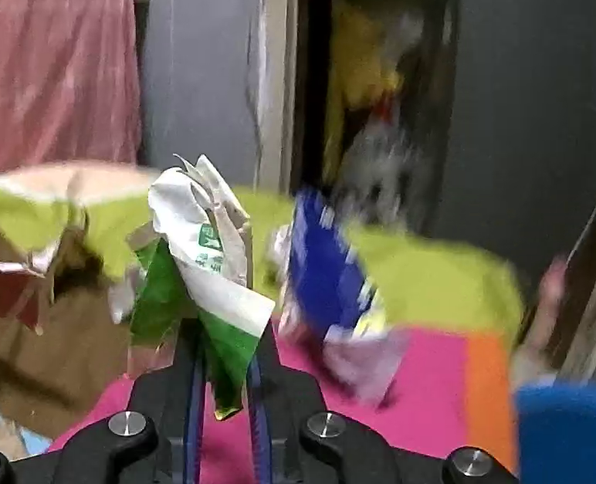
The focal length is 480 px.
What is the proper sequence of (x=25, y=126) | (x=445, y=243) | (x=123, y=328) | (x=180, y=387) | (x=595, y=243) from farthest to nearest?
(x=445, y=243) > (x=595, y=243) > (x=25, y=126) > (x=123, y=328) > (x=180, y=387)

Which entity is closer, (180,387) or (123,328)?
(180,387)

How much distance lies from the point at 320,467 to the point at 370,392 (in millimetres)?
152

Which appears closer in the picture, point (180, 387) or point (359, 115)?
point (180, 387)

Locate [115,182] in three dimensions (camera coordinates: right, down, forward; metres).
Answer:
(-0.178, -0.058, 0.438)

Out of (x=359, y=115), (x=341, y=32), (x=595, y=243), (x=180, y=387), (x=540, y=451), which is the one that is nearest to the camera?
(x=180, y=387)

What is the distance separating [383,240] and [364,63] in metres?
1.395

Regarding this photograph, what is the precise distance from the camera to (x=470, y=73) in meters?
1.016

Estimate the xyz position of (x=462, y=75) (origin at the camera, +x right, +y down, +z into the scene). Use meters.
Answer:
(0.399, -0.378, 1.022)

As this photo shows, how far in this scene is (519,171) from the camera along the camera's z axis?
1.093m

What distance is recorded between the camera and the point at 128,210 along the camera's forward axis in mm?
408

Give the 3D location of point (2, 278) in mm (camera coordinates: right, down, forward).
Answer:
(-116, 16, 162)

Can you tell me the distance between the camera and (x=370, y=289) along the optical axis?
25.8 cm

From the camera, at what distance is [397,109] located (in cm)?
164.5

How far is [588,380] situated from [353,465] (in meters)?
1.060

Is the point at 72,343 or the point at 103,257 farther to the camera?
the point at 103,257

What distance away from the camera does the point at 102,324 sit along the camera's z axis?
26.1cm

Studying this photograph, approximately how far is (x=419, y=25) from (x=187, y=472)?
193.4 cm

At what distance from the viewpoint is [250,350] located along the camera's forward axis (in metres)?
0.100

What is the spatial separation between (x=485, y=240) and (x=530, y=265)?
6.14 inches

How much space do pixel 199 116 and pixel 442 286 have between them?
2.053ft

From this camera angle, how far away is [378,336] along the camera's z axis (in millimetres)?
210

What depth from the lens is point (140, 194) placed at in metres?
0.435
